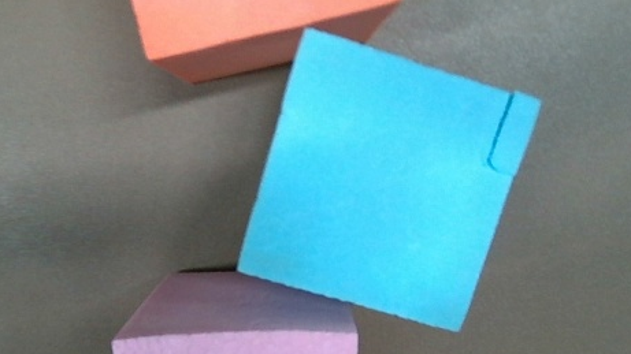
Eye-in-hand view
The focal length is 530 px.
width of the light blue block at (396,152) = 58 millimeters.
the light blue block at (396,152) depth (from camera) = 127 millimeters.
